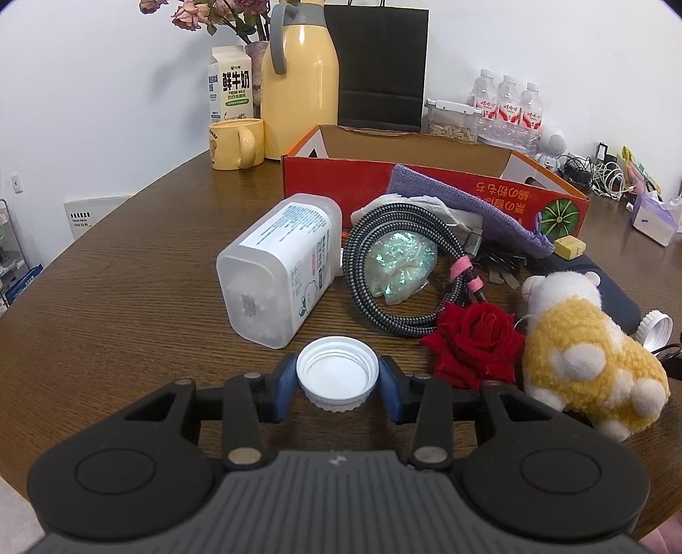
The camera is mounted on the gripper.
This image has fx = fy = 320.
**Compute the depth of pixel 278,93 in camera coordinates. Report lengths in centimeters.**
Around 45.1cm.

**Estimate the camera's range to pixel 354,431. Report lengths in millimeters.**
143mm.

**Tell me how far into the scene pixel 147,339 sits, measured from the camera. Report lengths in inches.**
Pixel 147,339 sits about 7.2in away.

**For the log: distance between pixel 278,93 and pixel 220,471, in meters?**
It comes to 0.537m.

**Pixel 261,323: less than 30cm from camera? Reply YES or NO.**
YES.

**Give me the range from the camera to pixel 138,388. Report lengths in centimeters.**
Estimated at 15.1cm.

